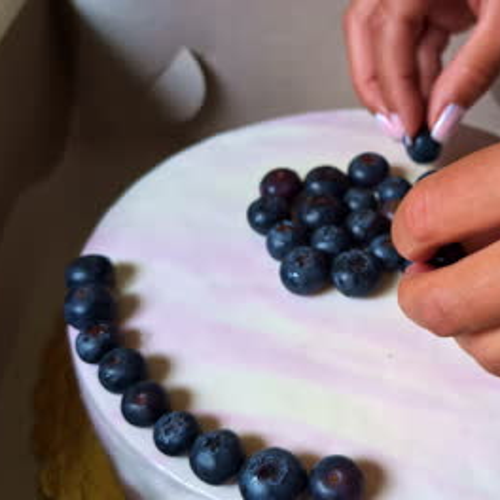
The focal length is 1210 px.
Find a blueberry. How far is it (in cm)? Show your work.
Location: (216, 457)
Opposite edges: (196, 474), (237, 436)
Size in pixels = √((237 − 196)² + (474 − 436)²) = 56 px
Actual size ≈ 1.6 cm
Distance = focal length × actual size ÷ size in pixels = 1210 × 1.6 ÷ 56 = 34.6 cm
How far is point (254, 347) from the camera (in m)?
0.389
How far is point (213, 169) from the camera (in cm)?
45.7
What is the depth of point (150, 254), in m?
0.419
